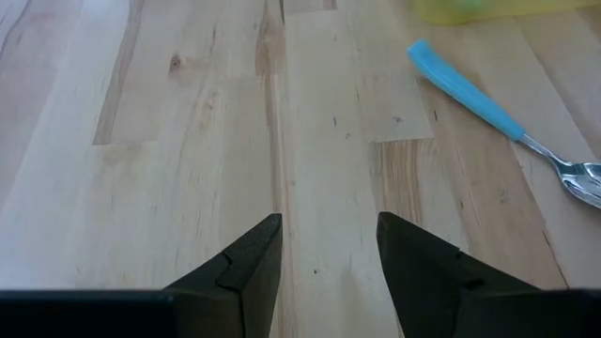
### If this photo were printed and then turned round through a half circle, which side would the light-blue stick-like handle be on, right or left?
left

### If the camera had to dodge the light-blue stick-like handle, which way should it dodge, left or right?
left

